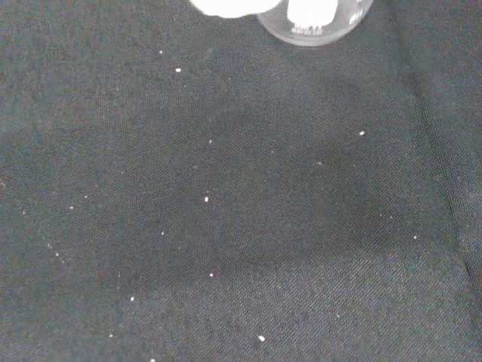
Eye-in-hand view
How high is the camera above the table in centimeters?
Approx. 15.7 cm

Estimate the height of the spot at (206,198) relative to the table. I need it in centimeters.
Approx. 0.0 cm

